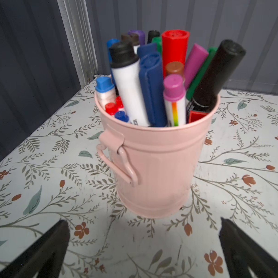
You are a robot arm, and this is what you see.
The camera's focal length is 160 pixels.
In this image, the depth of the pink bucket at pixel [156, 168] is roughly 11cm.
In camera coordinates, the spot at [80, 100] has a depth of 33cm.
Measured point to point, the pink bucket at pixel [156, 168] and the spot at [168, 263] are 9cm apart.
The 3D distance between the spot at [37, 234] and the spot at [198, 229] comes to 16cm.
Relative to the camera, the spot at [168, 263] sits at a depth of 13cm.
The spot at [157, 155] is at a depth of 10cm.
